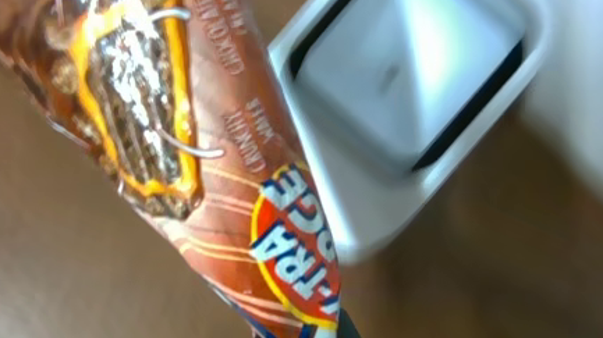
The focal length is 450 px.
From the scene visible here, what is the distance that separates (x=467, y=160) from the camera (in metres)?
0.264

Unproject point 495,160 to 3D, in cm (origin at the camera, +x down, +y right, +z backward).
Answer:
(-0.5, 11.4, -26.7)

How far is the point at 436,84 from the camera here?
175 millimetres

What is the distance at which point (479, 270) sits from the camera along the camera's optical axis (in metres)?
0.247

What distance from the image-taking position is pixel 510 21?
18.4cm

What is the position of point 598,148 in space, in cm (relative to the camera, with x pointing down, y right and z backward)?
(-1.2, 17.0, -25.9)

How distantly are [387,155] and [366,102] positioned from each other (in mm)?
22

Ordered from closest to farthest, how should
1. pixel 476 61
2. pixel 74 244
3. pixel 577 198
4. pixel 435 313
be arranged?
pixel 476 61 < pixel 74 244 < pixel 435 313 < pixel 577 198

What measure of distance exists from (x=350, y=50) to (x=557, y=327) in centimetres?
19.5

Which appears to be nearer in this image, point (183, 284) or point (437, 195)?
point (183, 284)

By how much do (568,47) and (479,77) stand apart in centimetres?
10.2

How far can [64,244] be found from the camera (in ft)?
0.695

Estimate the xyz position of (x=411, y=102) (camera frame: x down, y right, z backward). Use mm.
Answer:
(-26, 42, -176)

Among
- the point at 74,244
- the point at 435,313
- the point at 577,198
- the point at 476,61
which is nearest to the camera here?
the point at 476,61

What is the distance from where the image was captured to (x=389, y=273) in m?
0.238

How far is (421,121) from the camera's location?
0.175m

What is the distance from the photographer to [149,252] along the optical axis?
218 mm

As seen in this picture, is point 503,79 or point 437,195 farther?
point 437,195

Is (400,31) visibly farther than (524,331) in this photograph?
No

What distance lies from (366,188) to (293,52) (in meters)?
0.062

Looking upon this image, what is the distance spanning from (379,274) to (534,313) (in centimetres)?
9.2

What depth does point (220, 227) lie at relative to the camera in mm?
68

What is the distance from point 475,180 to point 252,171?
0.222 metres
